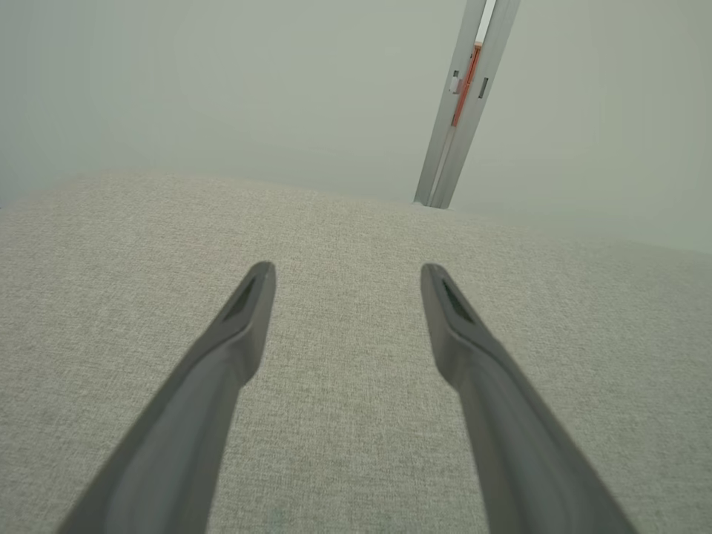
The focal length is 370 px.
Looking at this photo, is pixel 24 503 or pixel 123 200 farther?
pixel 123 200

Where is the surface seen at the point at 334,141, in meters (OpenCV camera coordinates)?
(-0.043, -0.251, 0.710)

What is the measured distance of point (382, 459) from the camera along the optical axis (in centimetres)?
18.9

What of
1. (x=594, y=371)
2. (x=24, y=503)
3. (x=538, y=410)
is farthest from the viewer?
(x=594, y=371)

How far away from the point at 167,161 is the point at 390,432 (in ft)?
2.43

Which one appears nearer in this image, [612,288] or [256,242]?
[256,242]

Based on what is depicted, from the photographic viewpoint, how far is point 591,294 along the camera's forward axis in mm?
342

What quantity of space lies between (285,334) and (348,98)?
22.02 inches

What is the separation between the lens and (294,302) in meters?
0.26

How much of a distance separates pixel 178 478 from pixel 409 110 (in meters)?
0.72

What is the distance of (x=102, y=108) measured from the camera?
0.67 metres

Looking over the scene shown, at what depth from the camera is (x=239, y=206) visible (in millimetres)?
374

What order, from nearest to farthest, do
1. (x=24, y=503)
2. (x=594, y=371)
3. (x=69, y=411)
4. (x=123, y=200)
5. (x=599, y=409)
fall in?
(x=24, y=503) → (x=69, y=411) → (x=599, y=409) → (x=594, y=371) → (x=123, y=200)

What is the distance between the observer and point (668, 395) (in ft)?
0.84

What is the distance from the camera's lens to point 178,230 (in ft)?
1.05

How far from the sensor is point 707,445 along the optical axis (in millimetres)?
229

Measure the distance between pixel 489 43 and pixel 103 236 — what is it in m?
0.65

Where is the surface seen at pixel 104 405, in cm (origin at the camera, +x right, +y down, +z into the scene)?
(-13.4, 7.4, 18.4)

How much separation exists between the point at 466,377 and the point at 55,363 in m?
0.23

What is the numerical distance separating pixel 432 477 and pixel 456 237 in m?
0.26

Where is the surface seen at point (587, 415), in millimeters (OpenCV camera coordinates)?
(144, 92, 230)

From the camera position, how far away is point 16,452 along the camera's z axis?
0.524 ft
